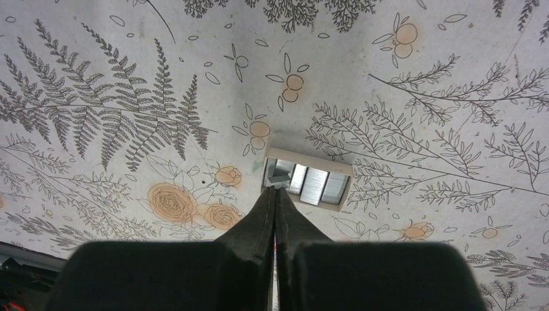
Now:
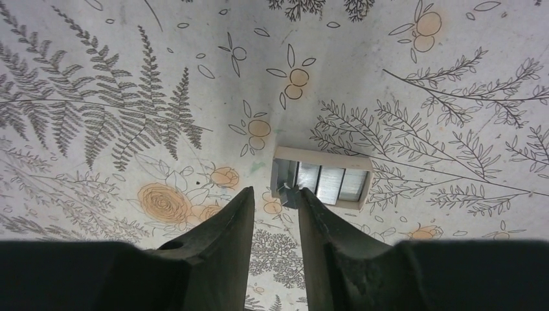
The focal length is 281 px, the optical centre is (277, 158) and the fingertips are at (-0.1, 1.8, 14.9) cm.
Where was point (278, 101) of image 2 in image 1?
[276, 104]
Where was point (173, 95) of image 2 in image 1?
[183, 100]
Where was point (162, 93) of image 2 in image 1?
[173, 98]
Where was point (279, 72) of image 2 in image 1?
[277, 77]
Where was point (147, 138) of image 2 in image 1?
[158, 140]
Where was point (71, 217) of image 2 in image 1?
[84, 217]
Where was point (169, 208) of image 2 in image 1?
[176, 208]
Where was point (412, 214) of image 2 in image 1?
[404, 210]
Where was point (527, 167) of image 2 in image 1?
[506, 163]
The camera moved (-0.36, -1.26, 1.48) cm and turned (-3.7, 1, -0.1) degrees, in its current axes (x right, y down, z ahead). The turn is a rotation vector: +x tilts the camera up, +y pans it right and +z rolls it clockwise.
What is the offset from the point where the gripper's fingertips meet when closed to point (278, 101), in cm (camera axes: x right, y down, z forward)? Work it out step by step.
Same point in image 1: (276, 104)
Lens distortion: small
Corrected for the turn = (276, 104) rotated by (3.7, -1, 0.1) degrees = (271, 85)
Disparity in y = 85 − 101 = -16 px
Pixels from centre = 85 − 158 = -73 px
Depth = (focal length × move down − pixels from centre × move ahead) / disparity = (281 × (-1.26) − (-73) × 1.48) / (-16) = (-354.06 − (-108.04)) / (-16) = -246.02 / (-16) = 15.4 cm
Right of the camera = (x − centre x) × depth / focal length = (278 − 277) × 15.4 / 281 = 0.1 cm
Down from the camera = (y − centre y) × depth / focal length = (101 − 158) × 15.4 / 281 = -3.1 cm
Offset = (right, down, depth) − fingertips = (0.1, -3.1, 15.4) − (-0.1, 1.8, 14.9) = (0.2, -4.9, 0.5) cm
Between the fingers? no
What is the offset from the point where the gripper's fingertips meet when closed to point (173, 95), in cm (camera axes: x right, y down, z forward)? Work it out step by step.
Same point in image 1: (183, 100)
Lens distortion: small
Corrected for the turn = (183, 100) rotated by (3.7, -1, 0.1) degrees = (176, 80)
Disparity in y = 80 − 95 = -15 px
Pixels from centre = 80 − 158 = -78 px
Depth = (focal length × move down − pixels from centre × move ahead) / disparity = (281 × (-1.26) − (-78) × 1.48) / (-15) = (-354.06 − (-115.44)) / (-15) = -238.62 / (-15) = 15.9 cm
Right of the camera = (x − centre x) × depth / focal length = (173 − 277) × 15.9 / 281 = -5.9 cm
Down from the camera = (y − centre y) × depth / focal length = (95 − 158) × 15.9 / 281 = -3.6 cm
Offset = (right, down, depth) − fingertips = (-5.9, -3.6, 15.9) − (-0.1, 1.8, 14.9) = (-5.8, -5.4, 1.0) cm
Between the fingers? no
